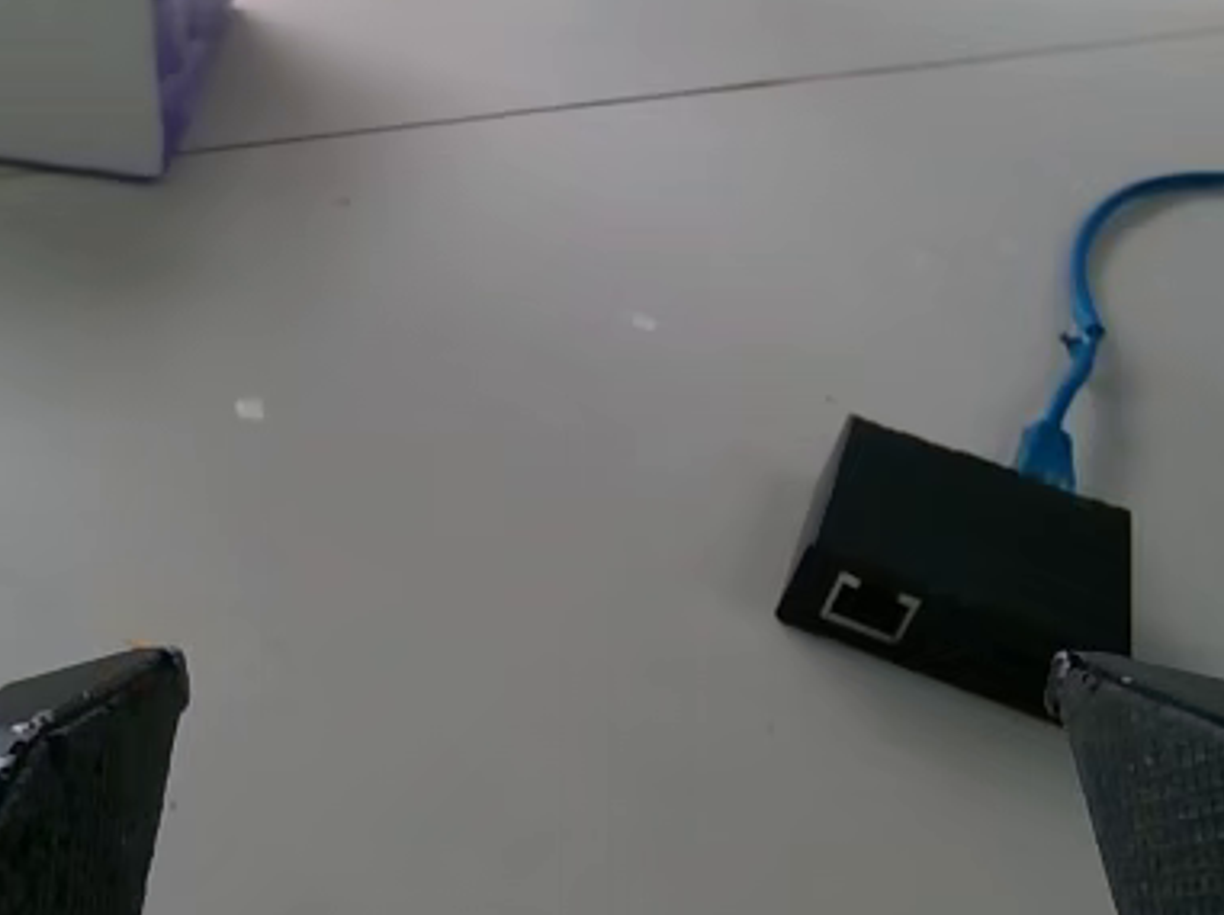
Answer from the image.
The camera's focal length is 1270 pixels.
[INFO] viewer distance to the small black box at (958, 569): 20.9 cm
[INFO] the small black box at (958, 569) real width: 5.5 cm
